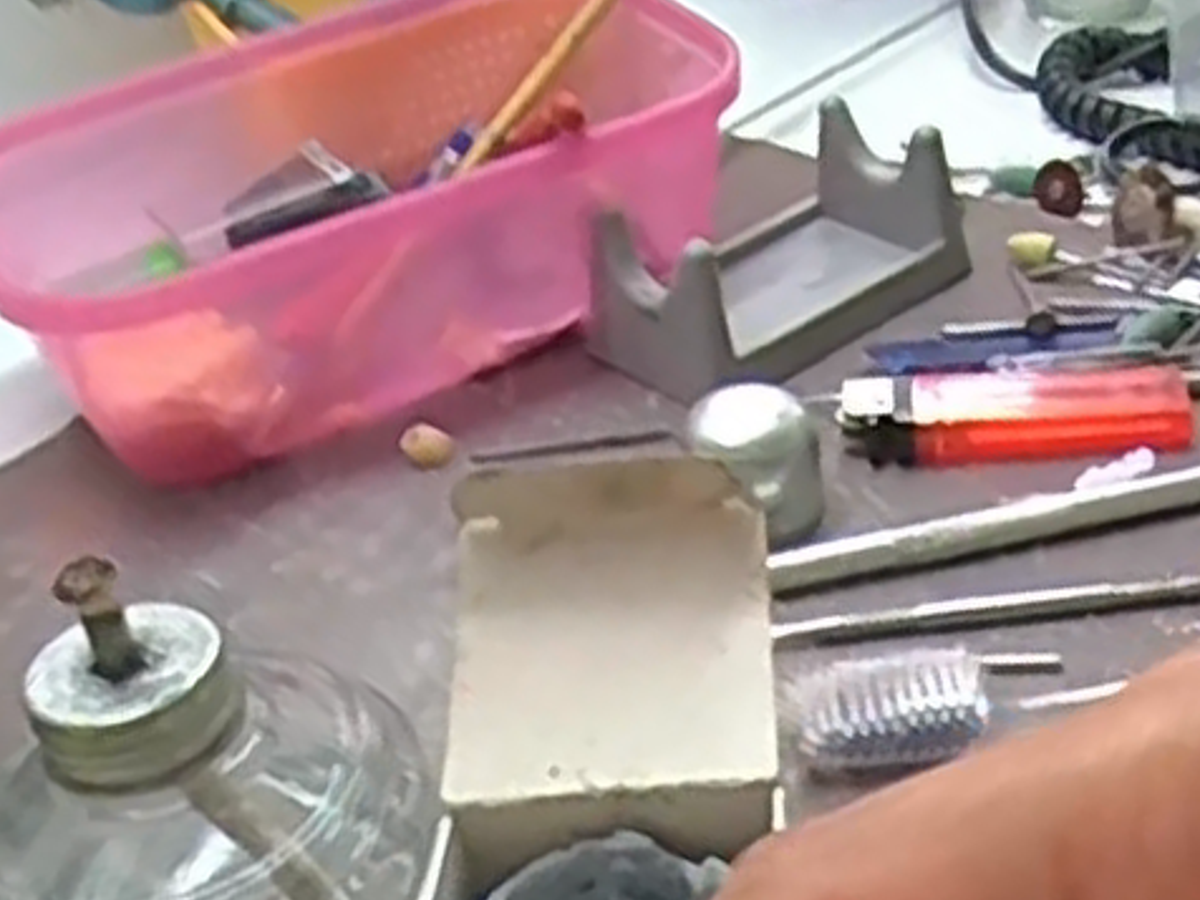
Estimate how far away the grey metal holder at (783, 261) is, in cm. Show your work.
Opposite edges: (586, 344), (948, 169)
Real size ≈ 10.6 cm
Apparent size = √((948 − 586)² + (344 − 169)²) = 402 px
Focal length ≈ 1690 px
Depth = focal length × real size ÷ apparent size = 1690 × 10.6 ÷ 402 = 44.6 cm
